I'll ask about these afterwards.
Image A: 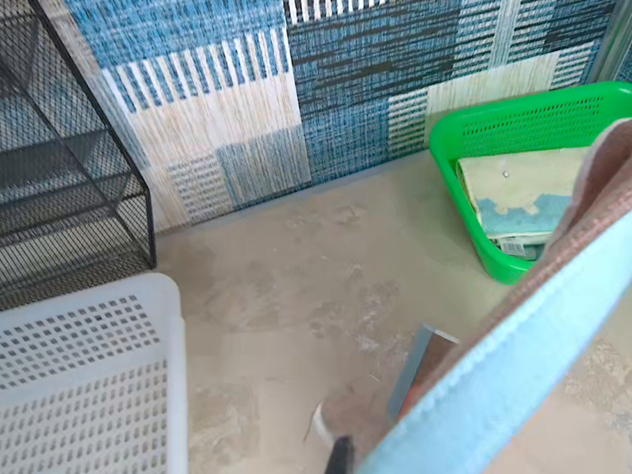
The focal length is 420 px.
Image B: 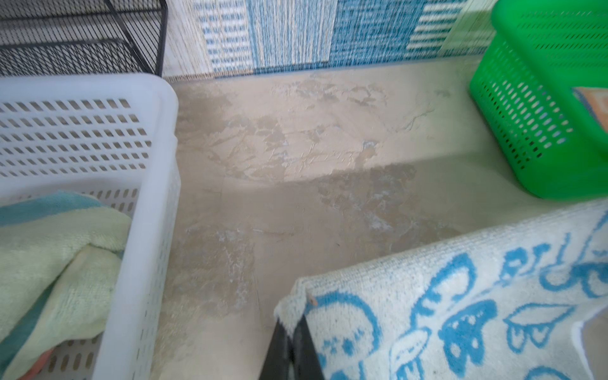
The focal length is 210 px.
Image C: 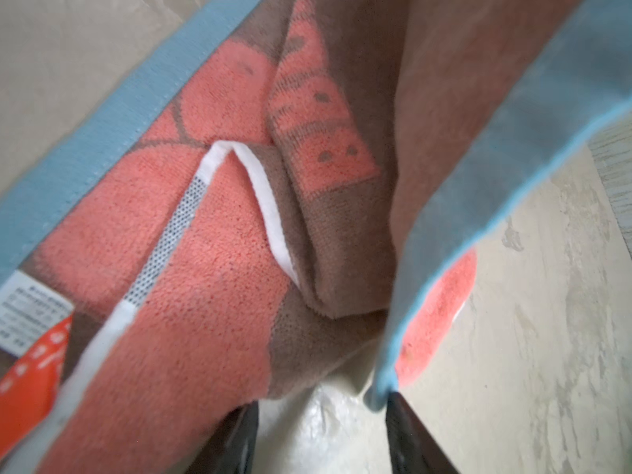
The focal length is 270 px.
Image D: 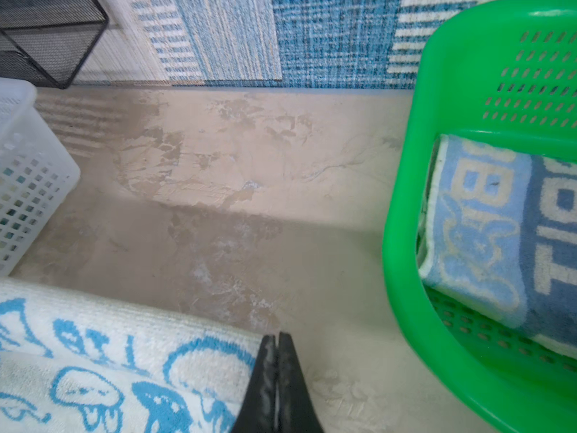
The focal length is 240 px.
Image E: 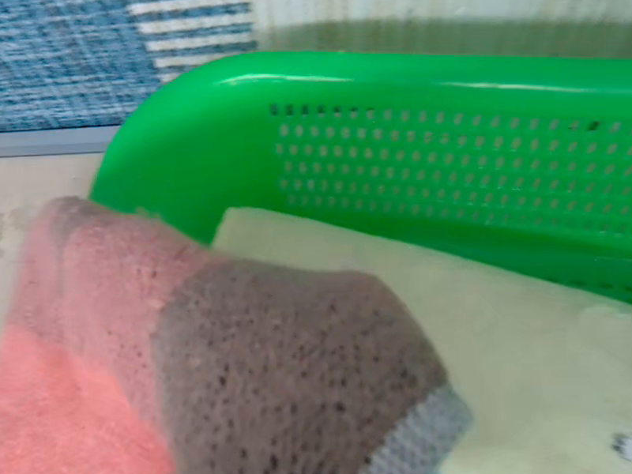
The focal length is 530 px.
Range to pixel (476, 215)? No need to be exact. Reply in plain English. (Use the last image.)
The depth of pixel (476, 215) is 282 millimeters.
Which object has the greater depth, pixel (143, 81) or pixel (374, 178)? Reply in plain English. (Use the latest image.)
Of pixel (143, 81) and pixel (374, 178), the one sitting further away is pixel (143, 81).
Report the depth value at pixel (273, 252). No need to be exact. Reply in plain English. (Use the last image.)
The z-distance from the camera to pixel (273, 252) is 244 millimeters.
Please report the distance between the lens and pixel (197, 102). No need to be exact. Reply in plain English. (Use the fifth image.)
The estimated depth of pixel (197, 102) from the camera is 234 millimeters.
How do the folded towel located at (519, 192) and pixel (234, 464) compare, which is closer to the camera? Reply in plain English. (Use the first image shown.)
Checking the folded towel located at (519, 192) against pixel (234, 464), the one with less depth is pixel (234, 464).
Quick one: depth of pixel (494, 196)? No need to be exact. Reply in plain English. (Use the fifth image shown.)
Measured from the camera, pixel (494, 196) is 271 millimeters away.
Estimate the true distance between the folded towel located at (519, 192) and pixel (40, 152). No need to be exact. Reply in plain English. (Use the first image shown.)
Pixel (40, 152) lies at a distance from the folded towel located at (519, 192) of about 613 millimeters.
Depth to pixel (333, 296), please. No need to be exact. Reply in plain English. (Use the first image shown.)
The range from the camera to pixel (333, 296) is 569 millimeters.
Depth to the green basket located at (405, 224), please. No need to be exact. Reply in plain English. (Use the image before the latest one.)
Seen from the camera, the green basket located at (405, 224) lies at a depth of 130 millimeters.
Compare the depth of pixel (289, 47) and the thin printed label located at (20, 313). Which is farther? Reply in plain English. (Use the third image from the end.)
Of the pair pixel (289, 47) and the thin printed label located at (20, 313), the one farther out is pixel (289, 47).
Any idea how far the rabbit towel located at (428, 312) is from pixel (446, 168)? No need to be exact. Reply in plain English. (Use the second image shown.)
Pixel (446, 168) lies at a distance from the rabbit towel located at (428, 312) of about 210 millimeters.
